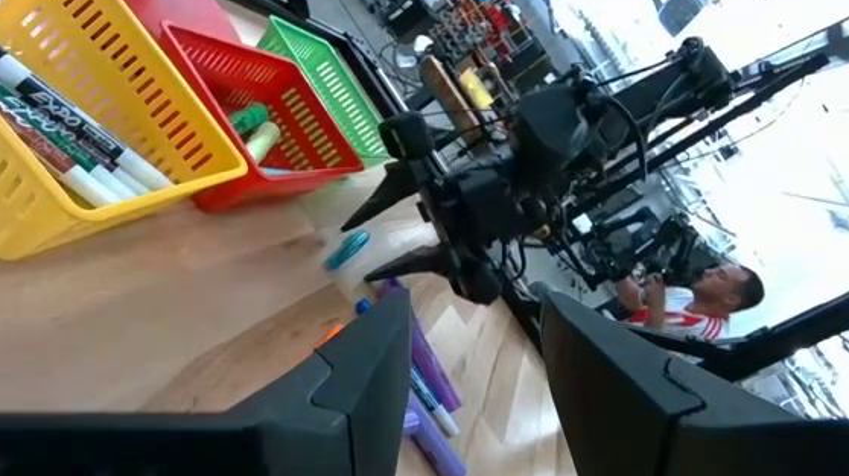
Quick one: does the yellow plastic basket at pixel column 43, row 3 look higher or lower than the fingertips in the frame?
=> The yellow plastic basket at pixel column 43, row 3 is higher in the frame.
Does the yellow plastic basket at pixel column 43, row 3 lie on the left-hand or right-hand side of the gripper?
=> Should be left.
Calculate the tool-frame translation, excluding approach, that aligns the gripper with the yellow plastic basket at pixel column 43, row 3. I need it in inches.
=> It's 9 inches left and 3 inches up in the gripper's frame.
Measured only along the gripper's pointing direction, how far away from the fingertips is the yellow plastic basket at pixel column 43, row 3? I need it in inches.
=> 7 inches in the pointing direction.
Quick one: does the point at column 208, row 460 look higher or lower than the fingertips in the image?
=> The point at column 208, row 460 is lower in the image.
